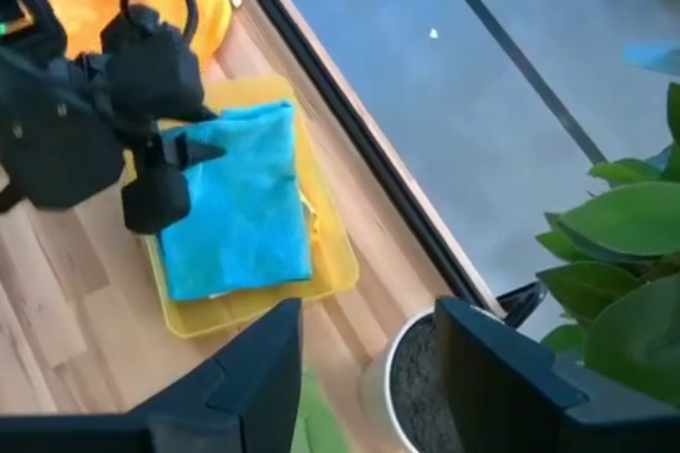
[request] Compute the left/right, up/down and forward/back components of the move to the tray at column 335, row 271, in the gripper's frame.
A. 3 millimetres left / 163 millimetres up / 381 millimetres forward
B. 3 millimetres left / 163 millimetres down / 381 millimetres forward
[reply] B.
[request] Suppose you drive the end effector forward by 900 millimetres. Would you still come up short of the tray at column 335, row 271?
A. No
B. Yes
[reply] A.
